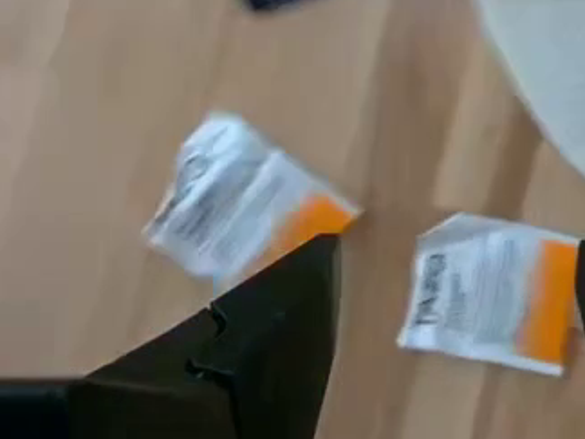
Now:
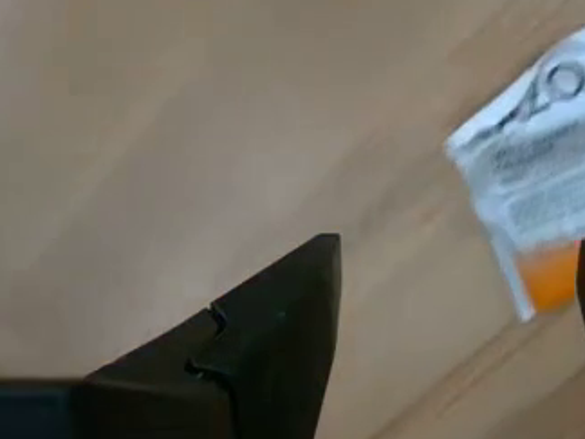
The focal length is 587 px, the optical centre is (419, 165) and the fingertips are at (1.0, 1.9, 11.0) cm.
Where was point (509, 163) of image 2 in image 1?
[191, 230]
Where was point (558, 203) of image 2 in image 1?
[238, 238]
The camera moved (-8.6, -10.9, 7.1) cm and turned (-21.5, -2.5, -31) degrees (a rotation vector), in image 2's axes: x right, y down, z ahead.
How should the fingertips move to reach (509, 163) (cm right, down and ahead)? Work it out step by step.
Same point in image 1: (191, 230)
Lens distortion: small
Corrected for the turn = (191, 230) rotated by (21.5, 2.5, 31) degrees = (265, -112)
Parallax in y = -112 - 163 = -275 px
Pixels from centre = -112 - 165 = -277 px
Depth = (focal length * move down - pixels from centre * move ahead) / parallax = (587 * (-10.9) - (-277) * 7.1) / (-275) = (-6398.3 - (-1966.7)) / (-275) = -4431.6 / (-275) = 16.1 cm
Right of the camera = (x - centre x) * depth / focal length = (509 - 419) * 16.1 / 587 = 2.5 cm
Down from the camera = (y - centre y) * depth / focal length = (163 - 165) * 16.1 / 587 = -0.1 cm
From the fingertips = (right, down, depth) - fingertips = (2.5, -0.1, 16.1) - (1.0, 1.9, 11.0) = (1.5, -2.0, 5.1) cm
Between the fingers? no
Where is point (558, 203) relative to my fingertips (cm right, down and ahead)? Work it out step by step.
Same point in image 1: (238, 238)
Lens distortion: small
Corrected for the turn = (238, 238) rotated by (21.5, 2.5, 31) degrees = (304, -78)
Parallax in y = -78 - 203 = -281 px
Pixels from centre = -78 - 165 = -243 px
Depth = (focal length * move down - pixels from centre * move ahead) / parallax = (587 * (-10.9) - (-243) * 7.1) / (-281) = (-6398.3 - (-1725.3)) / (-281) = -4673 / (-281) = 16.6 cm
Right of the camera = (x - centre x) * depth / focal length = (558 - 419) * 16.6 / 587 = 3.9 cm
Down from the camera = (y - centre y) * depth / focal length = (203 - 165) * 16.6 / 587 = 1.1 cm
From the fingertips = (right, down, depth) - fingertips = (3.9, 1.1, 16.6) - (1.0, 1.9, 11.0) = (2.9, -0.8, 5.6) cm
Between the fingers? no
